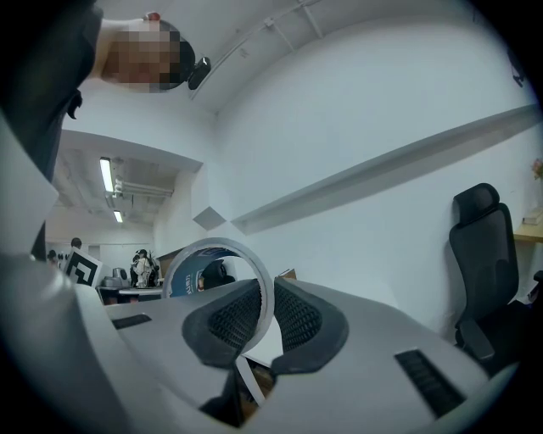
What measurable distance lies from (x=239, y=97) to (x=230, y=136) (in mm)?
631

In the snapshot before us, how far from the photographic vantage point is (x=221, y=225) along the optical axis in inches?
45.65

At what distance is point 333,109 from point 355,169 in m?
0.434

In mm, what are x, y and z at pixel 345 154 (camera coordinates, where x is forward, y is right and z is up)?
(614, 411, 333)

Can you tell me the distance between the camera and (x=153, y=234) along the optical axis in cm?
416.4

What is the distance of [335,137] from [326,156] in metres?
0.133

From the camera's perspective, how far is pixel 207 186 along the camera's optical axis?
3.513ft

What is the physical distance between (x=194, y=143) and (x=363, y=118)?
150.8cm

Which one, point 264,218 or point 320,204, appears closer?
point 320,204

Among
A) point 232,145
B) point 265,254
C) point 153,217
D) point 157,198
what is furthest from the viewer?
point 153,217

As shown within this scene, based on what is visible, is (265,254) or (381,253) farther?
(265,254)

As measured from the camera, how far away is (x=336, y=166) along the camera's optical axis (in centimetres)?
64.4

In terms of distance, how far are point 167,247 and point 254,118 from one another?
10.779 feet

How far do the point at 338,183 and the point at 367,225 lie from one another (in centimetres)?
32.2

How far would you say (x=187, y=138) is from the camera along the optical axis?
1.102m

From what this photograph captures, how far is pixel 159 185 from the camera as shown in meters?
2.528

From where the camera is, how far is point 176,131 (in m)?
1.014

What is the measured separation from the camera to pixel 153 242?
159.31 inches

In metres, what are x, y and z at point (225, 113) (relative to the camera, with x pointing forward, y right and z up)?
(1.385, -0.609, 1.348)

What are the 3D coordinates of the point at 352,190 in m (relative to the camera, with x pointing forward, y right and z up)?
(0.721, 0.510, 0.154)

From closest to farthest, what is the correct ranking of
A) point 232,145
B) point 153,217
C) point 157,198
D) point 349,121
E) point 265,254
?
point 349,121 → point 265,254 → point 232,145 → point 157,198 → point 153,217

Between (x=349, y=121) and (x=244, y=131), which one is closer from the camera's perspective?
(x=349, y=121)

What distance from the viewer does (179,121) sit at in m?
1.060
